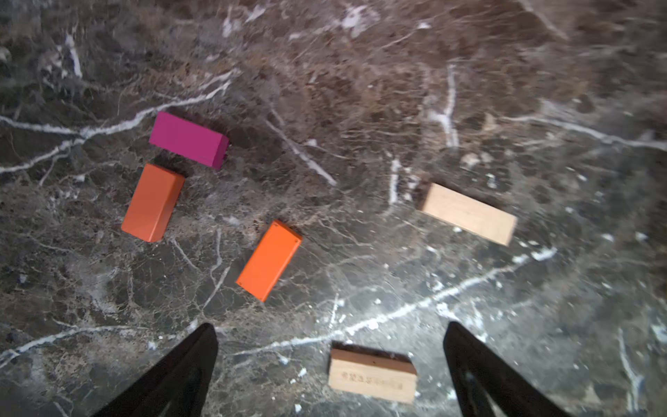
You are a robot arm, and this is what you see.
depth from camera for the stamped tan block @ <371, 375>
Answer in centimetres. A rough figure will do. 20 centimetres
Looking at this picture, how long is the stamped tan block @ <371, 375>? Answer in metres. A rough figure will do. 0.07 metres
